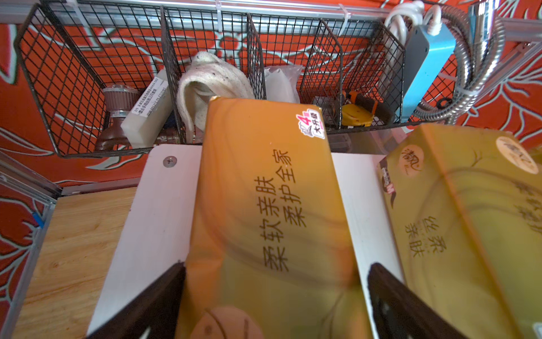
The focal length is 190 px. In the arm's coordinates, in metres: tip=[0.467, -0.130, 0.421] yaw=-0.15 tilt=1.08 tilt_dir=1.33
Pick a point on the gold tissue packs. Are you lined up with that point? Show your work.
Gold tissue packs: at (264, 204)
Going straight down, the gripper lands at: (273, 271)
Error right in the image: about -0.008 m
Error up in the image: about 0.024 m
Image right, in the arm's axes = (cos(yaw), sin(yaw)) = (cos(-0.15), sin(-0.15)) = (0.989, -0.149)
Image up, in the arm's axes = (-sin(yaw), cos(yaw)) = (0.149, 0.989)
Move = error right * image right + error up * image up = -0.008 * (0.989, -0.149) + 0.024 * (0.149, 0.989) = (-0.004, 0.025) m
New position = tip + move = (0.467, -0.130) + (-0.004, 0.025) = (0.463, -0.105) m
Distance to move = sqrt((-0.004)^2 + 0.025^2) = 0.025 m
Lined up (within 0.02 m)? 0.025 >= 0.02, so no
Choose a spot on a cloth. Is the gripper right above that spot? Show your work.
Cloth: at (205, 79)
Going straight down, the gripper lands at: (273, 271)
Error right in the image: about -0.066 m
Error up in the image: about 0.161 m
Image right, in the arm's axes = (cos(yaw), sin(yaw)) = (cos(-0.15), sin(-0.15)) = (0.989, -0.149)
Image up, in the arm's axes = (-sin(yaw), cos(yaw)) = (0.149, 0.989)
Move = error right * image right + error up * image up = -0.066 * (0.989, -0.149) + 0.161 * (0.149, 0.989) = (-0.041, 0.169) m
New position = tip + move = (0.467, -0.130) + (-0.041, 0.169) = (0.426, 0.039) m
Distance to move = sqrt((-0.041)^2 + 0.169^2) = 0.174 m
Lined up (within 0.02 m)? 0.174 >= 0.02, so no
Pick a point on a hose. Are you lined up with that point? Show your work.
Hose: at (466, 67)
Going straight down, the gripper lands at: (273, 271)
Error right in the image: about 0.252 m
Error up in the image: about 0.221 m
Image right, in the arm's axes = (cos(yaw), sin(yaw)) = (cos(-0.15), sin(-0.15)) = (0.989, -0.149)
Image up, in the arm's axes = (-sin(yaw), cos(yaw)) = (0.149, 0.989)
Move = error right * image right + error up * image up = 0.252 * (0.989, -0.149) + 0.221 * (0.149, 0.989) = (0.282, 0.181) m
New position = tip + move = (0.467, -0.130) + (0.282, 0.181) = (0.749, 0.051) m
Distance to move = sqrt(0.282^2 + 0.181^2) = 0.335 m
Lined up (within 0.02 m)? 0.335 >= 0.02, so no
